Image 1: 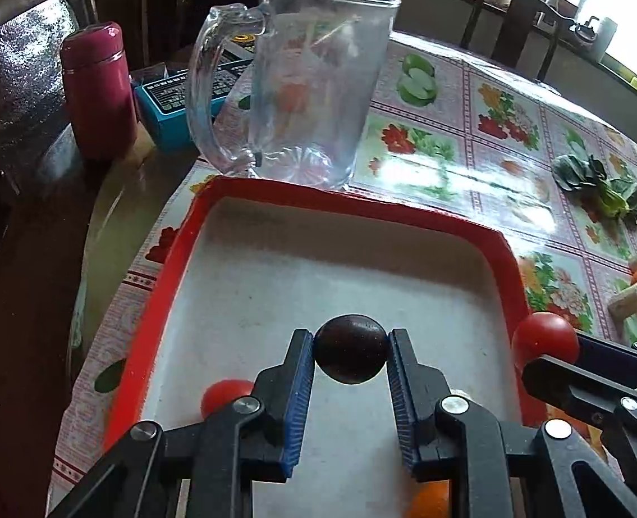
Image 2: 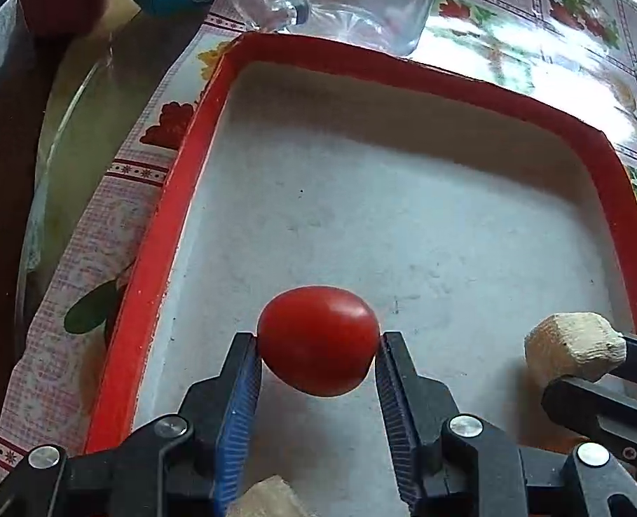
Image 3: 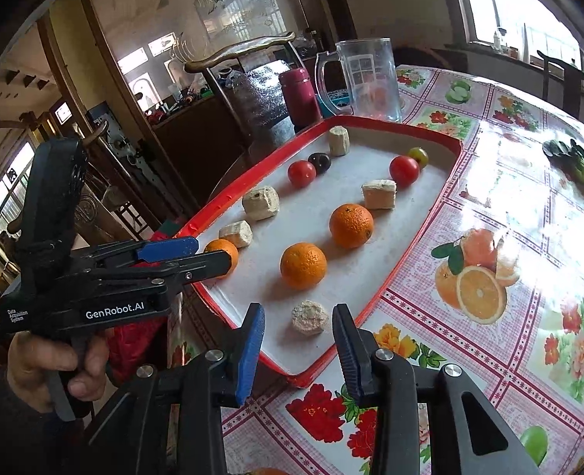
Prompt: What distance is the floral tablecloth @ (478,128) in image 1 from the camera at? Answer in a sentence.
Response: The camera is 13.2 inches from the floral tablecloth @ (478,128) in image 1.

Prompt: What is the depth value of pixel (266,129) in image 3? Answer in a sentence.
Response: Pixel (266,129) in image 3 sits about 28.3 inches away.

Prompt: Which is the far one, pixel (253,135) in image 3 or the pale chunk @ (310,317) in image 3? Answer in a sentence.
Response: Pixel (253,135) in image 3 is further away.

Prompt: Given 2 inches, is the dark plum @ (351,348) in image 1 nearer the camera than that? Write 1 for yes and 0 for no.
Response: 0

